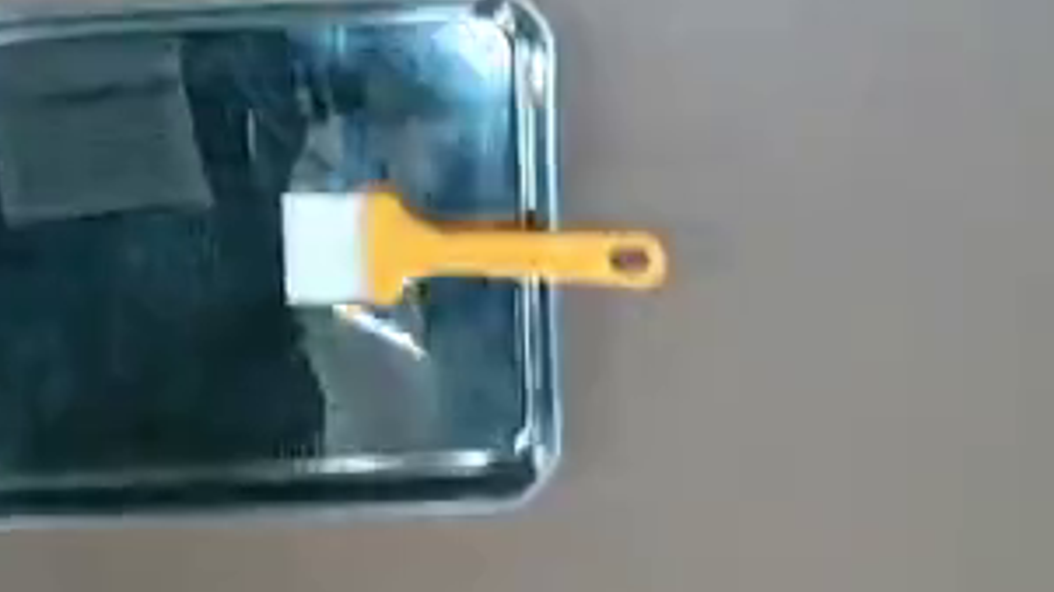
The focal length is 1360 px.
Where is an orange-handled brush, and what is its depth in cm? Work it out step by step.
Pixel: (470, 250)
Opposite edges: (283, 252), (658, 237)
Size in the image = sqrt((658 - 283)^2 + (252 - 237)^2) = 375 px
Real size ≈ 14.6 cm
Depth = focal length * real size / size in the image = 1360 * 14.6 / 375 = 52.9 cm
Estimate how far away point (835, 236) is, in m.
0.532
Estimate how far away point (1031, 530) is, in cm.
55.3
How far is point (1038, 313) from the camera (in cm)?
53.4
